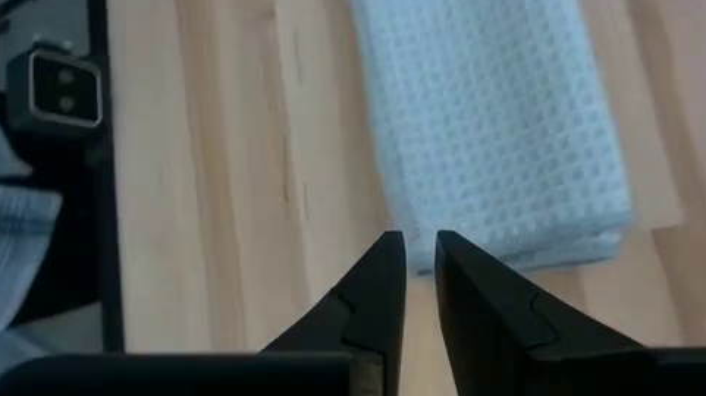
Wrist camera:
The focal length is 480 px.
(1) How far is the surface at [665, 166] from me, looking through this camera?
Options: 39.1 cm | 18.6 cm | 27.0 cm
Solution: 18.6 cm
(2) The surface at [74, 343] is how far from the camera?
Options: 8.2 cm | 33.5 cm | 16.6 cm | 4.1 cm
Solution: 33.5 cm
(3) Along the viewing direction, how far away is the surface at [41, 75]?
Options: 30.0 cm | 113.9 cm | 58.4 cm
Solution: 30.0 cm
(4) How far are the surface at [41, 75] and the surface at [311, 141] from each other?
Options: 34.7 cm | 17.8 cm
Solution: 17.8 cm
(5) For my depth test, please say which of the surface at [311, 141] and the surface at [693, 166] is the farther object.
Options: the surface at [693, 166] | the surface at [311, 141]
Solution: the surface at [311, 141]
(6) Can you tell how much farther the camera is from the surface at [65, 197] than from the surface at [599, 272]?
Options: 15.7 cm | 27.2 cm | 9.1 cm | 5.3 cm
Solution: 15.7 cm
